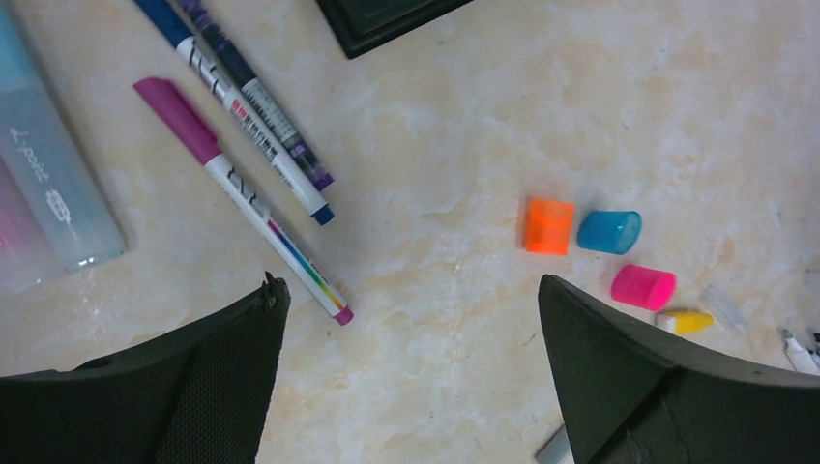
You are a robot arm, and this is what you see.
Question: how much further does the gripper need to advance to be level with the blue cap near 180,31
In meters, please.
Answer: 0.099 m

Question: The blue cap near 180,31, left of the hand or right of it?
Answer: left

